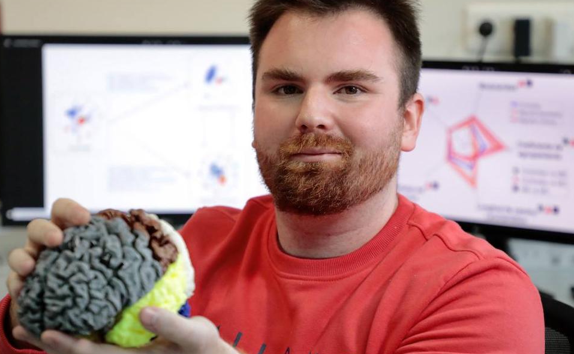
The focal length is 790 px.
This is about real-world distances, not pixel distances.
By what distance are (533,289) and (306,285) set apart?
0.29 meters

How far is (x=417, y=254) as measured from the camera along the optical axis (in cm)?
103

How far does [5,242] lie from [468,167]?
122 centimetres

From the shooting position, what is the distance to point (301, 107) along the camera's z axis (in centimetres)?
106

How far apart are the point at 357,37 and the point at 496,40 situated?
1.06m

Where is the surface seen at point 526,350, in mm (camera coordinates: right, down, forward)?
(283, 204, 926)

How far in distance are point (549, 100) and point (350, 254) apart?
844 mm

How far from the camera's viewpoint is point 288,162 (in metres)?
1.06

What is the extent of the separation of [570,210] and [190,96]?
895 mm

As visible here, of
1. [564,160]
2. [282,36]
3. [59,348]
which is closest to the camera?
[59,348]

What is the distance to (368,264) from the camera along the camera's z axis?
1.06m

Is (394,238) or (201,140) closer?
(394,238)

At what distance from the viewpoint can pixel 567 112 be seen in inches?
66.7

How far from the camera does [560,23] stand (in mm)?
1988

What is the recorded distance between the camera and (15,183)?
6.14ft

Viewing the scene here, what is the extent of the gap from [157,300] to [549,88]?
3.95 feet

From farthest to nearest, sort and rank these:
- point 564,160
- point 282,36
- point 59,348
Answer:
point 564,160
point 282,36
point 59,348

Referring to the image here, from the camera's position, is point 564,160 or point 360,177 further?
point 564,160

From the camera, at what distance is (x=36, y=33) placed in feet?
6.11

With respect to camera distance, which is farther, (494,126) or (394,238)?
(494,126)

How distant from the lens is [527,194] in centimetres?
175

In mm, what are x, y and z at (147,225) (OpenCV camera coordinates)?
(-143, 50, 821)

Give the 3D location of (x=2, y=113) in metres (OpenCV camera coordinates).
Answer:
(-0.66, -0.15, 1.86)
